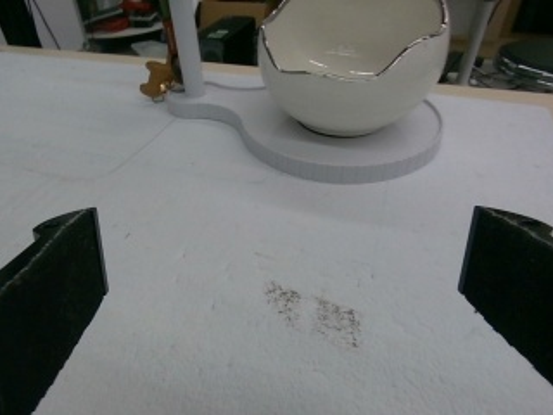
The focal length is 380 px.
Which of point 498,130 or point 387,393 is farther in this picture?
point 498,130

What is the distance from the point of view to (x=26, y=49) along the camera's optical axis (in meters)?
0.616

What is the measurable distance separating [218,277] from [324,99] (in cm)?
13.7

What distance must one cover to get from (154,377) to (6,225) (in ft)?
0.533

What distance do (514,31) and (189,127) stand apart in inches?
94.82

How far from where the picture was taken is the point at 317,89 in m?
0.252

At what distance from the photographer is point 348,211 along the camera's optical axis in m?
0.252

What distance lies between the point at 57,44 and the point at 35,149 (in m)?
2.472

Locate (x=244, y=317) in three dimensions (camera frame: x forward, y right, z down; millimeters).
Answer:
(188, -16, 55)

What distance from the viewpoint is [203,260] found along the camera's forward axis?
0.217m

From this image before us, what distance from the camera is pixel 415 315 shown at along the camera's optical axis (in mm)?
191

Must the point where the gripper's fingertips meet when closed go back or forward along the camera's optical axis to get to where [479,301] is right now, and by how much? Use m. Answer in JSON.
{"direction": "back", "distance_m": 0.020}

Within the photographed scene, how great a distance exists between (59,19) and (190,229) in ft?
8.805

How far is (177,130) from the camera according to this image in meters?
0.338

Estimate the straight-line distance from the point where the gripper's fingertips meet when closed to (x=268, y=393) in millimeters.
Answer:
87

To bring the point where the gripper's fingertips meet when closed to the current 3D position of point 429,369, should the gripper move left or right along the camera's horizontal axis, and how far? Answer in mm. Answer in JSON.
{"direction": "right", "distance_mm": 68}

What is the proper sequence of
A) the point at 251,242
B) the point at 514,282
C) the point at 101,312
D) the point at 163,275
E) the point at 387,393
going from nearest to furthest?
the point at 514,282, the point at 387,393, the point at 101,312, the point at 163,275, the point at 251,242

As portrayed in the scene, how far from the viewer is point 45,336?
64mm

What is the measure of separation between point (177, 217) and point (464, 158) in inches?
8.69

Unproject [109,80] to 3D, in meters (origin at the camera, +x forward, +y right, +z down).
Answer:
(0.441, -0.204, -0.156)

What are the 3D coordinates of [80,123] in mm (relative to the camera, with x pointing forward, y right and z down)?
(353, -193, -83)

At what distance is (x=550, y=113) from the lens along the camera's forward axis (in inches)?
14.07

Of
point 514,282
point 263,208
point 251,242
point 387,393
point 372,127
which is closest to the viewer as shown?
point 514,282

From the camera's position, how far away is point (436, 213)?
250mm

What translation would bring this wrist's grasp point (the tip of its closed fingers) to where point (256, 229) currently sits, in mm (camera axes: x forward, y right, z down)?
(125, -11, 7)

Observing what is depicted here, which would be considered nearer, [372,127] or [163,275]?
[163,275]

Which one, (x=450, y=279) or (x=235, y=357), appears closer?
(x=235, y=357)
